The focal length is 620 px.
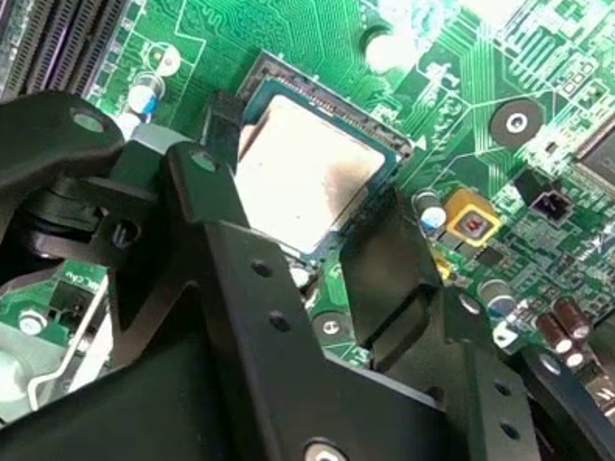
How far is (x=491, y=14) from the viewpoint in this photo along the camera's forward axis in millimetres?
135

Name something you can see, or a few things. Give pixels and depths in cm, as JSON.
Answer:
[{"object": "cpu", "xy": [306, 174], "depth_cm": 14.6}]

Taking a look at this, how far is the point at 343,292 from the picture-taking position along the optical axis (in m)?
0.17

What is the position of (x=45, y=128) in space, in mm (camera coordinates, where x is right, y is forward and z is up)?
(-42, 98, 17)

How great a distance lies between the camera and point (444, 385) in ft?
0.34

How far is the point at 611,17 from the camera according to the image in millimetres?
137

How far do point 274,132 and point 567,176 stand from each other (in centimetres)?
7.4

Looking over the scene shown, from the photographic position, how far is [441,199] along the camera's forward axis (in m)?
0.16

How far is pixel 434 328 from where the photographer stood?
117 mm

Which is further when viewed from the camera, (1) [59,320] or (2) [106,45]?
(1) [59,320]

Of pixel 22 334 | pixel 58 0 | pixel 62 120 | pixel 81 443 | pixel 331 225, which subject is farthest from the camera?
pixel 22 334

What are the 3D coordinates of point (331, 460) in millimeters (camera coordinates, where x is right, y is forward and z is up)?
(3, 66, -25)

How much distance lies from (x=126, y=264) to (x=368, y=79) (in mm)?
68

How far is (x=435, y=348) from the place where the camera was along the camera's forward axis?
0.369 feet

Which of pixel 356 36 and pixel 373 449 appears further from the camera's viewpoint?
pixel 356 36

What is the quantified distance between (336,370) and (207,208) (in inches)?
1.30

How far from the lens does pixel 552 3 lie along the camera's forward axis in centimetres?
13.5

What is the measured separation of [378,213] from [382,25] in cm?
4.4
